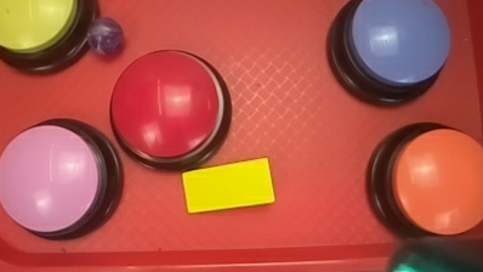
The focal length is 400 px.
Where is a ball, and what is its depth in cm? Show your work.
Position in the image: (104, 34)
Opposite edges: (92, 23), (119, 51)
Apparent span = sqrt((119 - 92)^2 + (51 - 23)^2) = 39 px
Real span ≈ 2.6 cm
Distance = focal length * real span / apparent span = 400 * 2.6 / 39 = 26.7 cm
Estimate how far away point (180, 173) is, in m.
0.29
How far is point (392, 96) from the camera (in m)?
0.29
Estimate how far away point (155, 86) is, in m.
0.27
